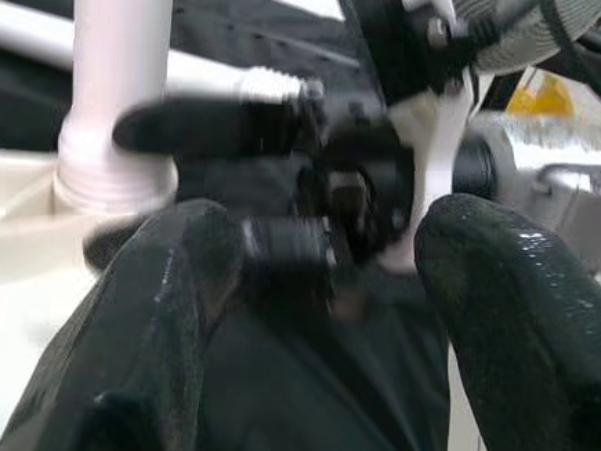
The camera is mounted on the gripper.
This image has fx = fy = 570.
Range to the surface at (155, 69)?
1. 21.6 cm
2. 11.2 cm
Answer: 1. 21.6 cm
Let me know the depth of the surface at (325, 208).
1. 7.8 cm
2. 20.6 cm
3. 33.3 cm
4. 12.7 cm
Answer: 2. 20.6 cm
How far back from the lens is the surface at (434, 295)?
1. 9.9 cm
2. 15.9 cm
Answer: 1. 9.9 cm
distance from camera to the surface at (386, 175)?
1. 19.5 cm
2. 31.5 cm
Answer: 1. 19.5 cm
